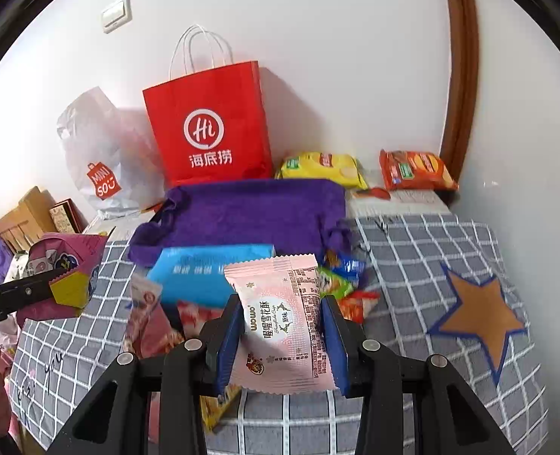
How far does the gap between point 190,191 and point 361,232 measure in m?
0.36

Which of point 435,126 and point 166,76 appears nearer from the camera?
point 166,76

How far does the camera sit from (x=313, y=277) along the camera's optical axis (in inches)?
4.79

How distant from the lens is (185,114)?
38.4 centimetres

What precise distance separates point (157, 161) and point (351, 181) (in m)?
0.44

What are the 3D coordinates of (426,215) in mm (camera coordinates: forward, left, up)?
(365, -267, 25)

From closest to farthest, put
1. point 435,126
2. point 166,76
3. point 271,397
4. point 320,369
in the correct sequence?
point 320,369
point 271,397
point 166,76
point 435,126

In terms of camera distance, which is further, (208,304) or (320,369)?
(208,304)

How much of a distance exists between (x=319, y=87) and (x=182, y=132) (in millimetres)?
301

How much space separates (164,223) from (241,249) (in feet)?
0.73

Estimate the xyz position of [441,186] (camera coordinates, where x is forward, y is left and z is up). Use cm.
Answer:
(44.5, -37.6, 10.3)

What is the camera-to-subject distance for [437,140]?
0.48m

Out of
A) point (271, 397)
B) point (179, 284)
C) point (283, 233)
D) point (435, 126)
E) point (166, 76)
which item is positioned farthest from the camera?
point (435, 126)

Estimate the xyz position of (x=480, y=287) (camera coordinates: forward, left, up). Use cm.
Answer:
(23.7, -29.3, -8.2)

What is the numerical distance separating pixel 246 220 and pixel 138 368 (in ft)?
1.15

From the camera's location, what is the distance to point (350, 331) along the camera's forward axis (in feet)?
0.27

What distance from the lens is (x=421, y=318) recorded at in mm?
225

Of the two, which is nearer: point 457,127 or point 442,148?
point 457,127

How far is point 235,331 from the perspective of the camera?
9.2 cm

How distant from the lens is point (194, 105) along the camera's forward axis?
0.37m

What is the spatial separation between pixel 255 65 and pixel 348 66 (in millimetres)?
201

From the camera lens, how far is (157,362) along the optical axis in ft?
0.22

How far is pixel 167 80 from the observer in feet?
1.34
